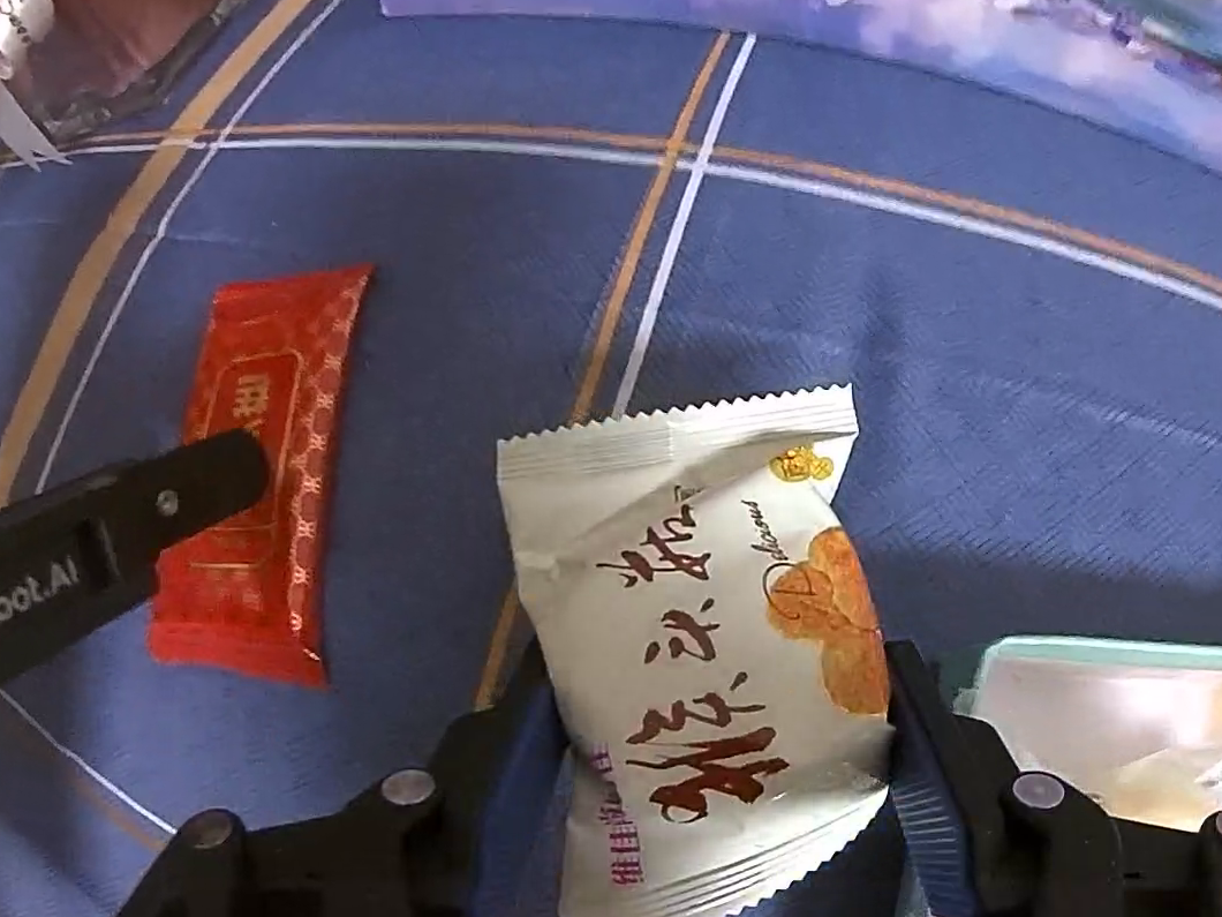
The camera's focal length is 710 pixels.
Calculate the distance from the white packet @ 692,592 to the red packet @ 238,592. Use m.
0.123 m
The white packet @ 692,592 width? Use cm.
4.9 cm
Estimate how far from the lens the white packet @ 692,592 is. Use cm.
10.6 cm
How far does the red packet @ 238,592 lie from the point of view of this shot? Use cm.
14.6 cm
